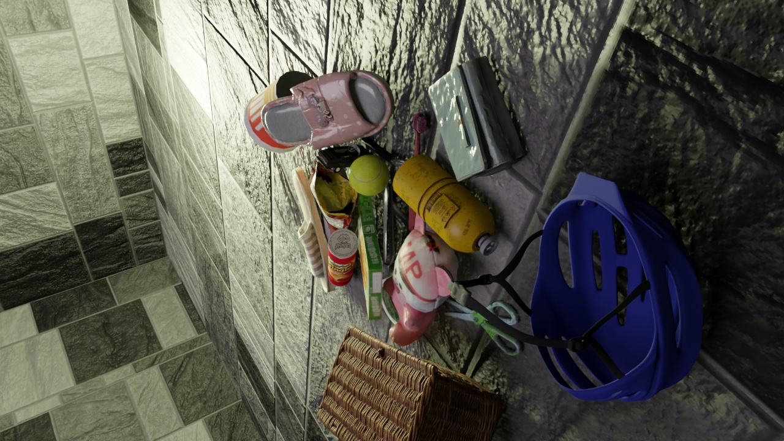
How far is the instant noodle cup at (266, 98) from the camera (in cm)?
102.9
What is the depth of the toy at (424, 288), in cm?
84.0
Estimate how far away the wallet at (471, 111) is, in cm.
66.5
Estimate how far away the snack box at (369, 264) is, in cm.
94.0
